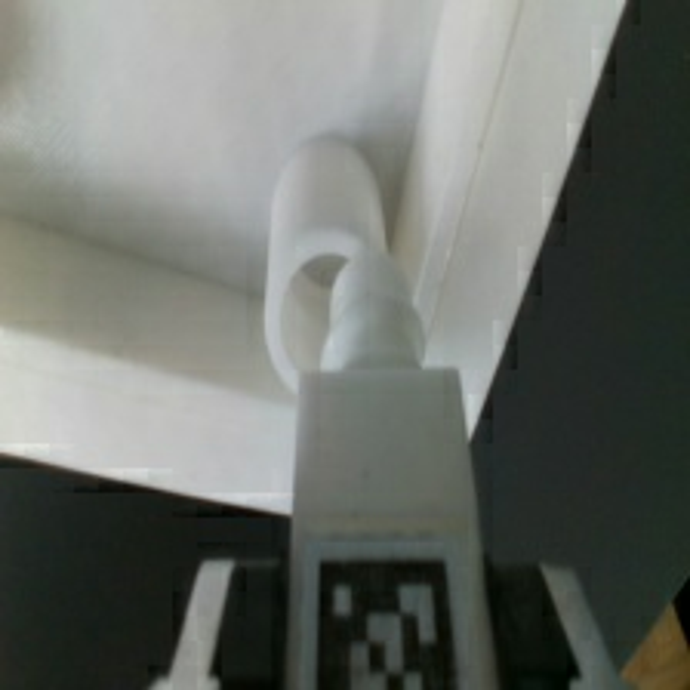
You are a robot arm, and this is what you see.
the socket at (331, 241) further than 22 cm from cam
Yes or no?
No
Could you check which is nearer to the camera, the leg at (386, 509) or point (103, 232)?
the leg at (386, 509)
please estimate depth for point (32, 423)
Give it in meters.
It's 0.129 m away.
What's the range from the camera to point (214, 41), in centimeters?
Roughly 12.1 cm from the viewpoint.
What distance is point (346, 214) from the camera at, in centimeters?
Roughly 11.5 cm.
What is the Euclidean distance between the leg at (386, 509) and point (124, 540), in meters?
~0.154 m
